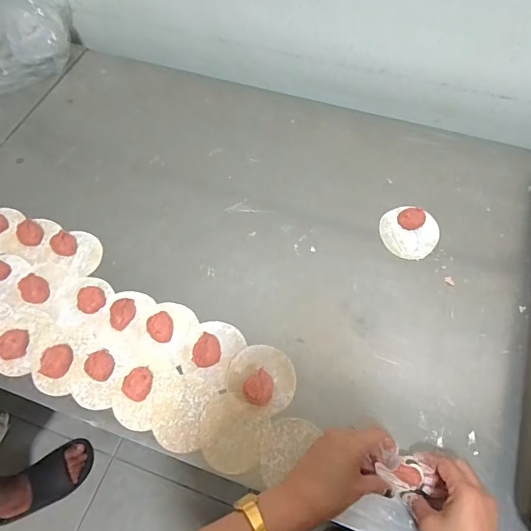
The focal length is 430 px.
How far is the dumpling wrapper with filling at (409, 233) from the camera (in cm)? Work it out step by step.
Edge pixels: (378, 232), (440, 232)
Actual size ≈ 8.8 cm
Size in the image = 440 - 378 = 62 px
Depth = focal length * actual size / size in the image = 430 * 8.8 / 62 = 61.0 cm
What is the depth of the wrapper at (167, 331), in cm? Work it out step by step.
Edge pixels: (181, 304), (149, 366)
Actual size ≈ 8.9 cm
Size in the image = sqrt((181 - 149)^2 + (366 - 304)^2) = 70 px
Depth = focal length * actual size / size in the image = 430 * 8.9 / 70 = 54.7 cm
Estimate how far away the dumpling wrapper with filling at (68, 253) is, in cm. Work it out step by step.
Edge pixels: (44, 252), (103, 252)
Actual size ≈ 8.5 cm
Size in the image = 103 - 44 = 59 px
Depth = focal length * actual size / size in the image = 430 * 8.5 / 59 = 61.9 cm
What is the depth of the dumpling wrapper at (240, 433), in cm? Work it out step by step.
Edge pixels: (241, 399), (219, 473)
Actual size ≈ 8.8 cm
Size in the image = sqrt((241 - 219)^2 + (473 - 399)^2) = 77 px
Depth = focal length * actual size / size in the image = 430 * 8.8 / 77 = 49.1 cm
